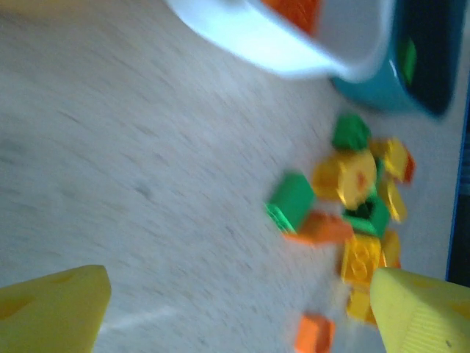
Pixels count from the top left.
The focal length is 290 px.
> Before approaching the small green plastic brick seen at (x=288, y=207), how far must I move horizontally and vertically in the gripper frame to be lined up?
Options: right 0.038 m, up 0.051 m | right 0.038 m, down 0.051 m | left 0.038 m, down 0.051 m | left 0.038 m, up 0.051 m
right 0.038 m, down 0.051 m
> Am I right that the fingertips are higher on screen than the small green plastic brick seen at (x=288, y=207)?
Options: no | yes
no
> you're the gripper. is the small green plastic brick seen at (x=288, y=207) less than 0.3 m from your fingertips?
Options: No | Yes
Yes
